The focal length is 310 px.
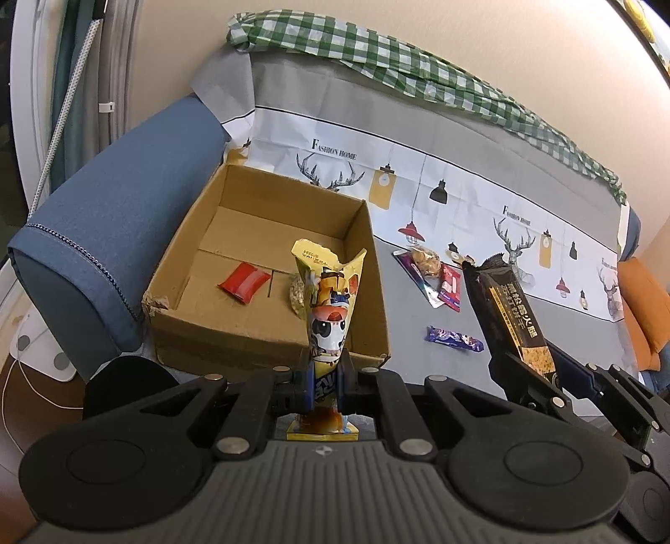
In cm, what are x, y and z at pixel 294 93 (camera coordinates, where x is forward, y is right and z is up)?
(67.4, -8.1, 46.0)

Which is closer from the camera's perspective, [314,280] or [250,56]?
[314,280]

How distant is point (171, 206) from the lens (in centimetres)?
41.7

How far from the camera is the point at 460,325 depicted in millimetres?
599

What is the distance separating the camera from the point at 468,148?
763 mm

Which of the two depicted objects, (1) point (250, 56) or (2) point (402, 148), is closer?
(1) point (250, 56)

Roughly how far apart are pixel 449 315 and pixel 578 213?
0.769 metres

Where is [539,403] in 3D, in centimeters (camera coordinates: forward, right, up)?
(11.1, 9.8, -5.7)

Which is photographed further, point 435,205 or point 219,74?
point 435,205

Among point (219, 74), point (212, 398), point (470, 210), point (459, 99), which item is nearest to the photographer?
point (212, 398)

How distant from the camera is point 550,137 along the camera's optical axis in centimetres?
74.3

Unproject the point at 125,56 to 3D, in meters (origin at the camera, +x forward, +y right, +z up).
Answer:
(0.640, -0.640, 0.711)

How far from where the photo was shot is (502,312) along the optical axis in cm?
14.9

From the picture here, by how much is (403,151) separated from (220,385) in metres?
0.808

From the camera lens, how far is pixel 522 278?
805mm

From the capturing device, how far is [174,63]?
73.8cm

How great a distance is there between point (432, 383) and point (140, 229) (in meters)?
0.385

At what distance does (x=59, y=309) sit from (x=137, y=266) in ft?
0.399

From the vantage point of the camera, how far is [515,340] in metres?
0.144

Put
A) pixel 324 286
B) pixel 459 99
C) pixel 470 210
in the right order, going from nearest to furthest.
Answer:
pixel 324 286 < pixel 459 99 < pixel 470 210

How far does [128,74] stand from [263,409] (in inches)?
45.48

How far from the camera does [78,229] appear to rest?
0.269m

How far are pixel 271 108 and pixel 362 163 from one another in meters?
0.277
